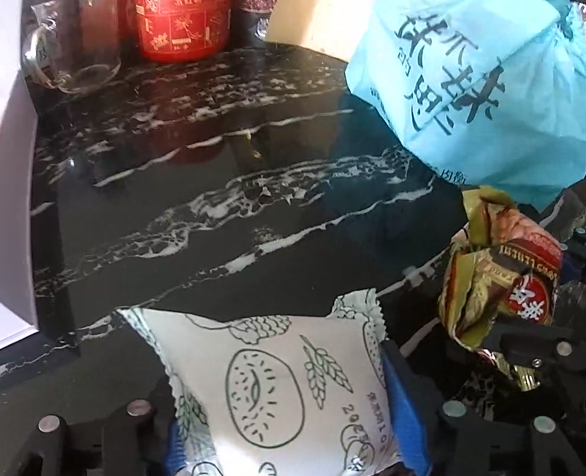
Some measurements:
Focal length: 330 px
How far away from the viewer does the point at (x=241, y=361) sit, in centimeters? 9.2 centimeters from the camera.
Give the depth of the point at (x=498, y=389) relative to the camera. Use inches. I'd say 5.6 inches.
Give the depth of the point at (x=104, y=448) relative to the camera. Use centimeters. Close to 5.4 centimeters.
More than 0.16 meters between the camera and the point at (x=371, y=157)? Yes
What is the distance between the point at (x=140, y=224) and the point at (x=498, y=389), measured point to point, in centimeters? About 22.9 centimeters apart.
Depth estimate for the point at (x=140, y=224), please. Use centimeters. That's 17.3 centimeters.
